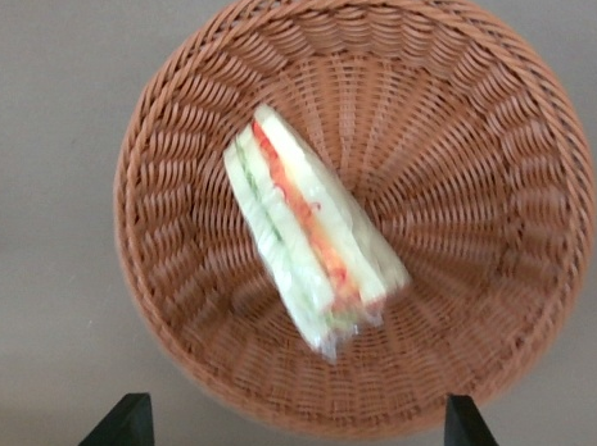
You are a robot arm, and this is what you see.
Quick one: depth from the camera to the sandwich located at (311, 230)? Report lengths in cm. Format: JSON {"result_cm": 25.8}
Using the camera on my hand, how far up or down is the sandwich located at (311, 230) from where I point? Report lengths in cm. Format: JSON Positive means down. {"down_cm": -4.2}
